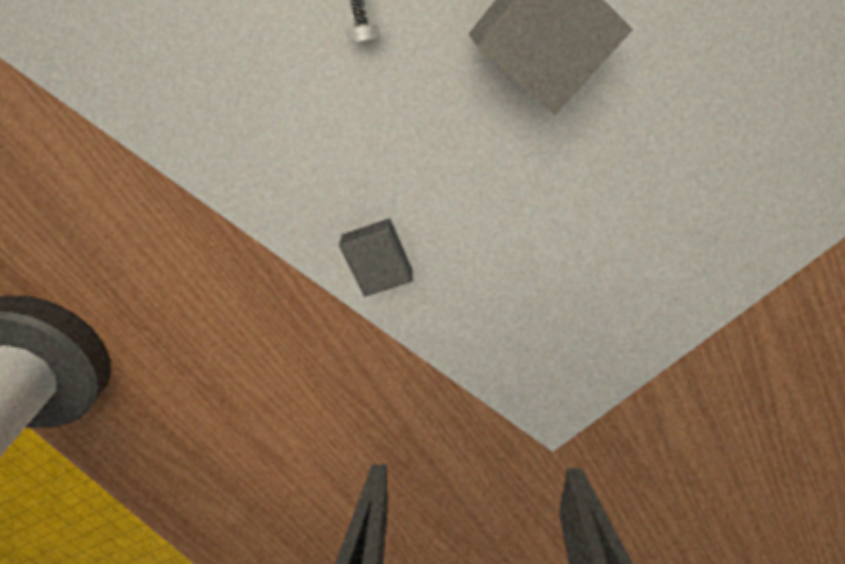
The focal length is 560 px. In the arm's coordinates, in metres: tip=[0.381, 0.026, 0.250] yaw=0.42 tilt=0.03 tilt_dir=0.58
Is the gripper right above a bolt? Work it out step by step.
Bolt: pixel (359, 12)
Spot straight below the gripper: (441, 162)
Gap right in the image ≈ -0.040 m
Gap up in the image ≈ 0.076 m
Image right, in the arm's axes = (cos(yaw), sin(yaw)) = (cos(0.42), sin(0.42)) = (0.913, 0.408)
Image up, in the arm's axes = (-sin(yaw), cos(yaw)) = (-0.408, 0.913)
Move = gap right × image right + gap up × image up = -0.040 × (0.913, 0.408) + 0.076 × (-0.408, 0.913) = (-0.068, 0.053) m
Goal = tip + move = (0.381, 0.026) + (-0.068, 0.053) = (0.313, 0.079) m
Distance to move = √((-0.068)² + 0.053²) = 0.086 m
Lined up (within 0.02 m)? 0.086 ≥ 0.02, so no
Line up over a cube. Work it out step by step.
Cube: pixel (549, 29)
Spot straight below the gripper: (441, 162)
Gap right in the image ≈ 0.042 m
Gap up in the image ≈ 0.073 m
Image right, in the arm's axes = (cos(yaw), sin(yaw)) = (cos(0.42), sin(0.42)) = (0.913, 0.408)
Image up, in the arm's axes = (-sin(yaw), cos(yaw)) = (-0.408, 0.913)
Move = gap right × image right + gap up × image up = 0.042 × (0.913, 0.408) + 0.073 × (-0.408, 0.913) = (0.009, 0.084) m
Goal = tip + move = (0.381, 0.026) + (0.009, 0.084) = (0.390, 0.110) m
Distance to move = √(0.009² + 0.084²) = 0.084 m
Lined up to begin with (within 0.02 m)? 0.084 ≥ 0.02, so no
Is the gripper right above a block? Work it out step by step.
Block: pixel (376, 257)
Spot straight below the gripper: (441, 162)
Gap right in the image ≈ -0.035 m
Gap up in the image ≈ -0.049 m
Image right, in the arm's axes = (cos(yaw), sin(yaw)) = (cos(0.42), sin(0.42)) = (0.913, 0.408)
Image up, in the arm's axes = (-sin(yaw), cos(yaw)) = (-0.408, 0.913)
Move = gap right × image right + gap up × image up = -0.035 × (0.913, 0.408) + (-0.049) × (-0.408, 0.913) = (-0.012, -0.059) m
Goal = tip + move = (0.381, 0.026) + (-0.012, -0.059) = (0.369, -0.033) m
Distance to move = √((-0.012)² + (-0.059)²) = 0.060 m
Lined up (within 0.02 m)? 0.060 ≥ 0.02, so no
